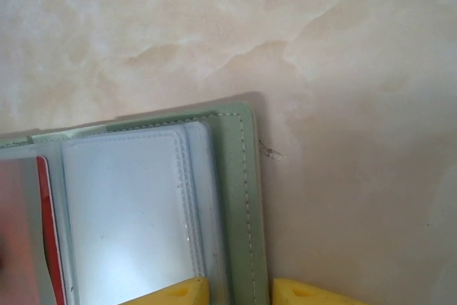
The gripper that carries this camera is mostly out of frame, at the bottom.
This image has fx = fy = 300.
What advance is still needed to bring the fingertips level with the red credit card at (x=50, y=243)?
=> The approach-axis offset between the TCP and the red credit card at (x=50, y=243) is 32 mm.
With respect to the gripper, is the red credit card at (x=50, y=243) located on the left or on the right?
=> For alignment with the red credit card at (x=50, y=243), the direction of travel is left.
